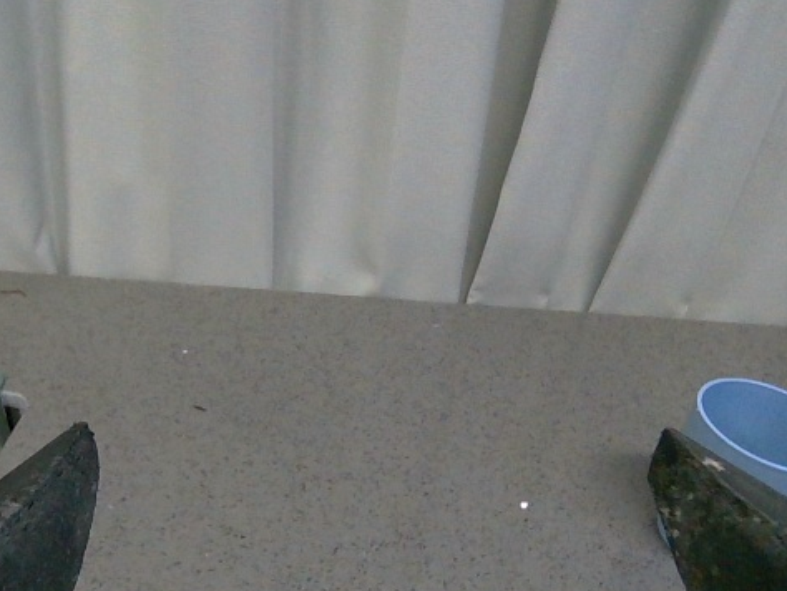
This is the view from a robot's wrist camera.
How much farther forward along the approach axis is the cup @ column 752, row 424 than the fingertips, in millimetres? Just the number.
257
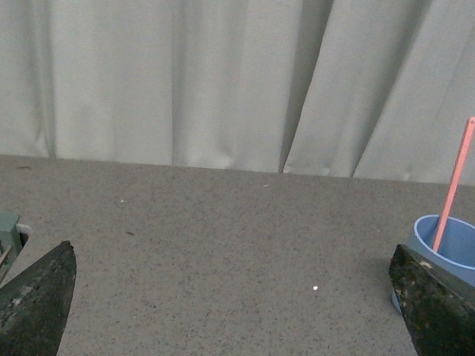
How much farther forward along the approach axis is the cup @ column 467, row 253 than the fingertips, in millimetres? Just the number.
241
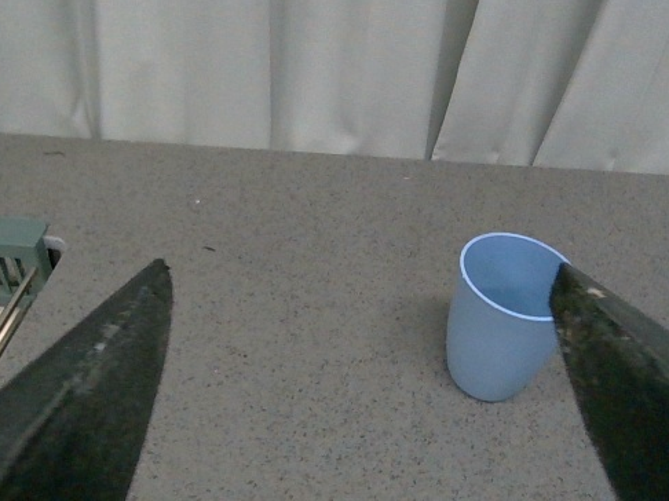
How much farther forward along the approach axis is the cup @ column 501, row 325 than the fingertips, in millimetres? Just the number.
165
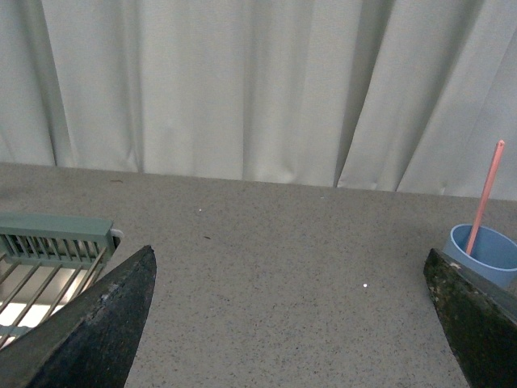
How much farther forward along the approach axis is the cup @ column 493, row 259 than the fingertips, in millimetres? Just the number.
240
